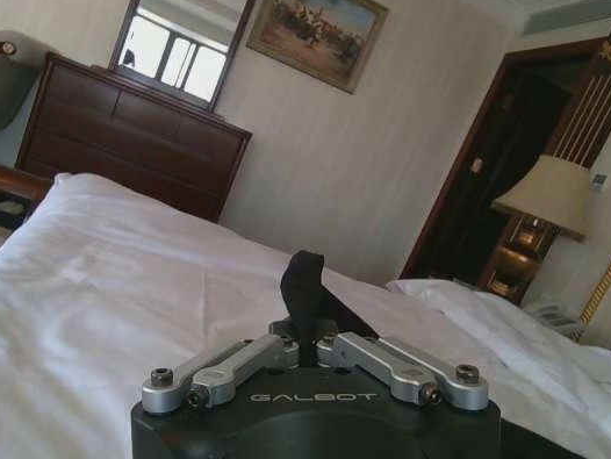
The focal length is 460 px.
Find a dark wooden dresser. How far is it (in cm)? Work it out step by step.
Pixel: (99, 123)
Opposite edges: (33, 110), (236, 173)
Size in pixels = √((236 − 33)² + (173 − 110)²) = 213 px
Physical size ≈ 113.3 cm
Distance = focal length × physical size / size in pixels = 460 × 113.3 / 213 = 244.7 cm
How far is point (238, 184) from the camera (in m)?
3.192
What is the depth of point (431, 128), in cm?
335.5
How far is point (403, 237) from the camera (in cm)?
353.1
